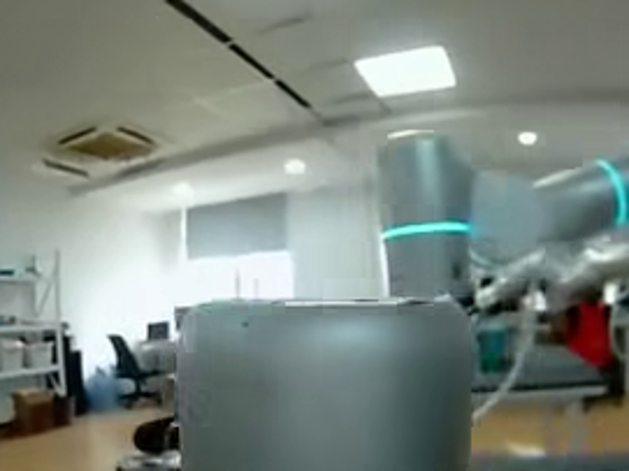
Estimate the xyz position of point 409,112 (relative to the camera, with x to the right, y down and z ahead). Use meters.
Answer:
(0.786, -1.047, 4.005)

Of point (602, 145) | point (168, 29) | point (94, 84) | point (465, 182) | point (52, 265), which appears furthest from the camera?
point (52, 265)

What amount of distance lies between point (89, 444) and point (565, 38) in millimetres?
4637

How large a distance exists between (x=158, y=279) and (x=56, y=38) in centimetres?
404.1

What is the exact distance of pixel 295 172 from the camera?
209.30 inches

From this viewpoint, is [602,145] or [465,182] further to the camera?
[602,145]

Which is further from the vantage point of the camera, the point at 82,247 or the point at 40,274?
the point at 82,247

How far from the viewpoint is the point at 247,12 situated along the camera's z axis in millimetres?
2550

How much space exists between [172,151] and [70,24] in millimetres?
2393

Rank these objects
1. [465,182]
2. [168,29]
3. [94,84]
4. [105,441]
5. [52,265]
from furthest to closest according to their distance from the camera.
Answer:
[52,265] > [105,441] > [94,84] > [168,29] > [465,182]

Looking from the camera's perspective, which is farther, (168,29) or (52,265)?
(52,265)

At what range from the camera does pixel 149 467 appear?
65.86 inches

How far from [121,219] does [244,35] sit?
3.80 m

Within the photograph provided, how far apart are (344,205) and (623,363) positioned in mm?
3364

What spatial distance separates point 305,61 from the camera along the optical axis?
317.9 centimetres

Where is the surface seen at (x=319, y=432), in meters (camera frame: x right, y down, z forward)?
(0.001, 0.028, 0.066)

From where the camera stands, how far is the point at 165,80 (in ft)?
10.60

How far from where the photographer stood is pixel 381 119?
13.429 feet

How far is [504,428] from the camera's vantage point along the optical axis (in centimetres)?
307.6

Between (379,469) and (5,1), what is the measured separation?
282.0 cm

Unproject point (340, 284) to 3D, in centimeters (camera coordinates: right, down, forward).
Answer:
(28.1, 53.8, 541.1)

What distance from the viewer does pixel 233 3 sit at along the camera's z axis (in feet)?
8.04

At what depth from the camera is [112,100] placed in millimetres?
3412
